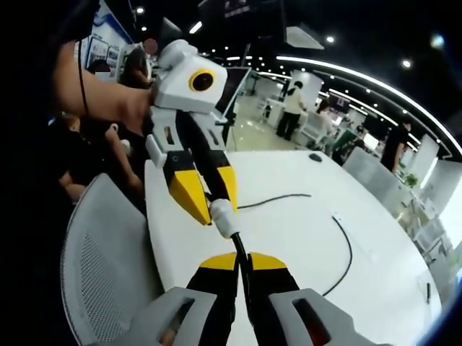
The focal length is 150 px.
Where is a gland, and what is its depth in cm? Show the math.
Pixel: (220, 213)
Edges: (213, 222), (235, 214)
Size in pixels = sqrt((235 - 213)^2 + (222 - 214)^2) = 23 px
Actual size ≈ 2.0 cm
Depth = focal length * actual size / size in pixels = 150 * 2.0 / 23 = 13.0 cm
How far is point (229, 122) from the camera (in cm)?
68.5
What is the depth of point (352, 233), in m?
0.434
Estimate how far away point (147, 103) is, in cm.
14.5
